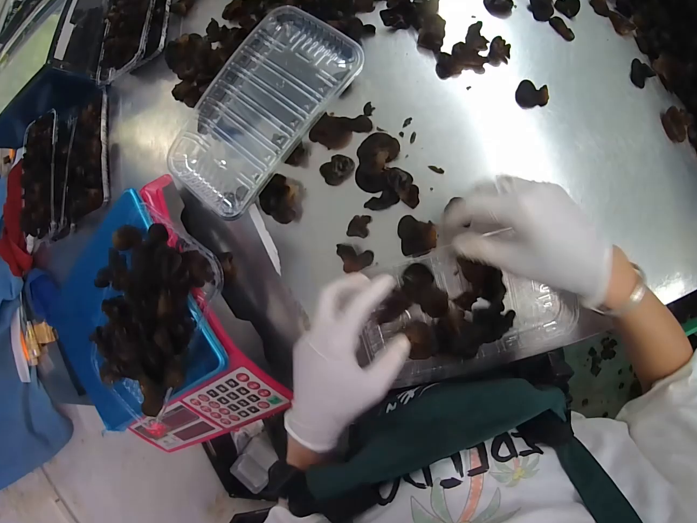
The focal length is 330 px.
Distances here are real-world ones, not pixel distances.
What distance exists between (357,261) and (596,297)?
0.24m

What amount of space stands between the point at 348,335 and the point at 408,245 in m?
0.12

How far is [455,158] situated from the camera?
336 millimetres

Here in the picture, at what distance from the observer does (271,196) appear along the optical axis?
0.37 meters

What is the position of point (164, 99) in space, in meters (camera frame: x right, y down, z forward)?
(-0.270, -0.246, 0.396)

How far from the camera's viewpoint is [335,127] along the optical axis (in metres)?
0.35

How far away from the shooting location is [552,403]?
0.21m

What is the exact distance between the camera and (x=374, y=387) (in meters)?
0.27

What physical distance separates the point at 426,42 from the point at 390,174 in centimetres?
16.8

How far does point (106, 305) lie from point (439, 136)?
40.6 centimetres

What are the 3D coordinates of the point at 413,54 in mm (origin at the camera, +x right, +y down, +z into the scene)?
(77, -239, 324)

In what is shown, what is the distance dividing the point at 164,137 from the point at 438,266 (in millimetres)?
407

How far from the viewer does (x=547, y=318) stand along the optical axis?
0.32 meters

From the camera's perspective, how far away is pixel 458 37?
30.6 cm

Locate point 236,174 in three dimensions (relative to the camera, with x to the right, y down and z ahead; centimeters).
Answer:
(-12.6, -10.0, 35.3)

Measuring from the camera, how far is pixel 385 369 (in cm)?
27.2

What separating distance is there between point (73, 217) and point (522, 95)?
0.70m

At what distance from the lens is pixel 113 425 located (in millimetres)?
353
